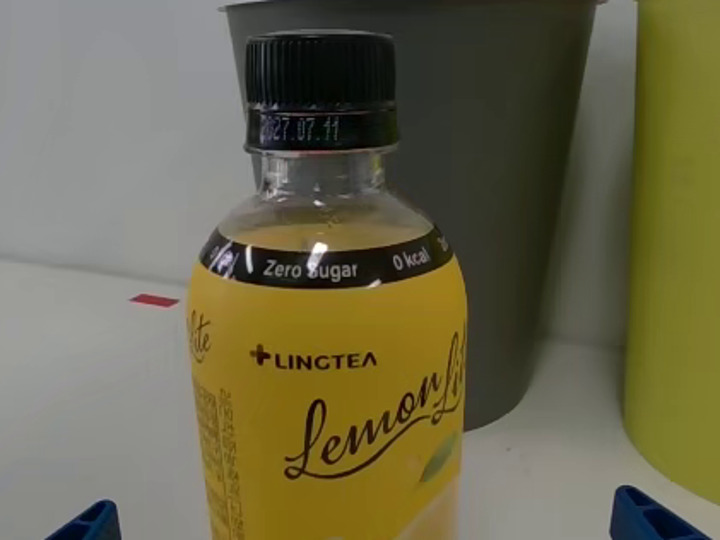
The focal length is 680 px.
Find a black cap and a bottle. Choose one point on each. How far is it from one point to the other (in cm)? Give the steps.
Black cap: at (305, 88), depth: about 12.2 cm
Bottle: at (327, 349), depth: about 12.3 cm
Offset across the image: about 4.8 cm
Depth offset = 12.3 - 12.2 = 0.1 cm
Distance = sqrt(offset across the image^2 + depth offset^2) = sqrt(4.8^2 + 0.1^2) = 4.8 cm
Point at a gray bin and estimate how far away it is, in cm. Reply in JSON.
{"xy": [488, 110], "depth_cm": 30.4}
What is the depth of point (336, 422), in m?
0.13
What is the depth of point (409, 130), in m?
0.30
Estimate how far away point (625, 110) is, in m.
0.43
